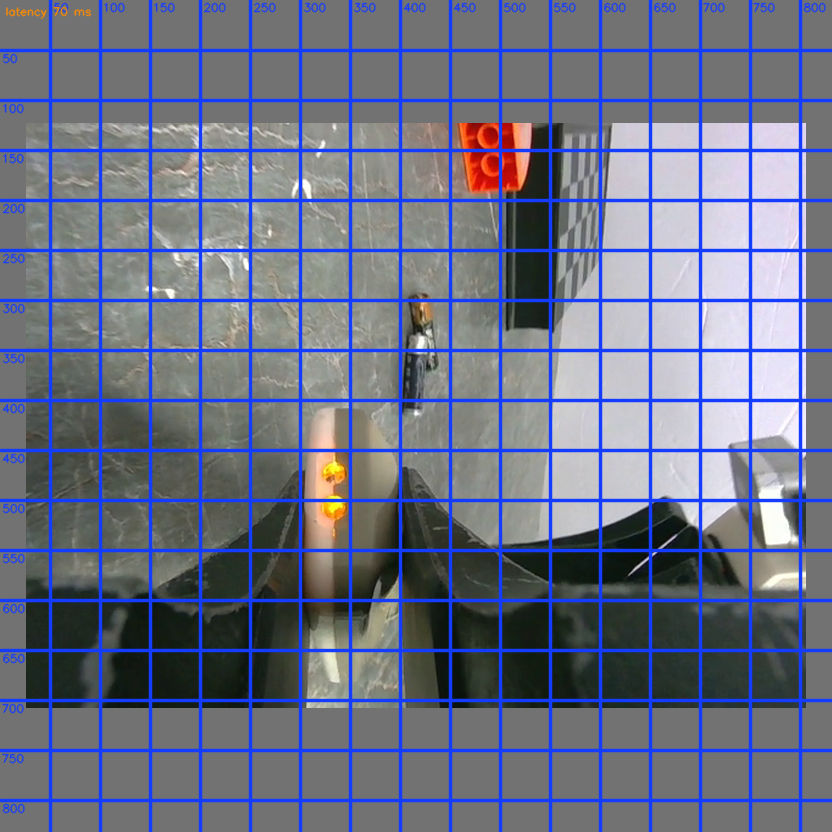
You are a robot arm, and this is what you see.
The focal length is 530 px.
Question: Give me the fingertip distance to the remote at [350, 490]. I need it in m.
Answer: 0.035 m.

